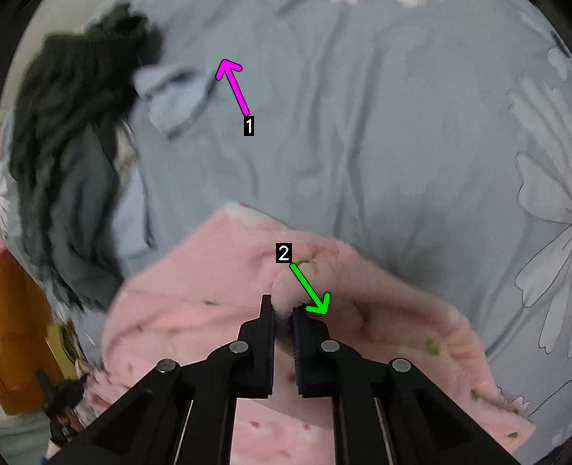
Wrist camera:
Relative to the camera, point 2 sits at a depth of 4.8 inches.
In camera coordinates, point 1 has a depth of 6.3 inches.
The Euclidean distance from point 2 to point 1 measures 8.3 inches.
